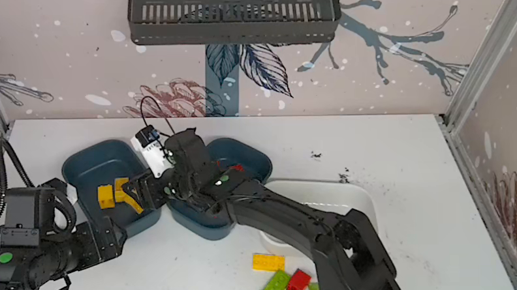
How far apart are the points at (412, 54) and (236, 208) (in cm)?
70.3
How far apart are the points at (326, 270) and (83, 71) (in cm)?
81.1
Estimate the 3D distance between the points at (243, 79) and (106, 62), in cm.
34.4
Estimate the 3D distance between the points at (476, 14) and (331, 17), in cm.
38.1
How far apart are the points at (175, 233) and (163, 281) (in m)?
0.11
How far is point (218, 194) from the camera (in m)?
0.75
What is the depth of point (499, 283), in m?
0.97
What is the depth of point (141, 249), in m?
1.01
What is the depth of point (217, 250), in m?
1.00
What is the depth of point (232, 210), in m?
0.75
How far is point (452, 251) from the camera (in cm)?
99.6
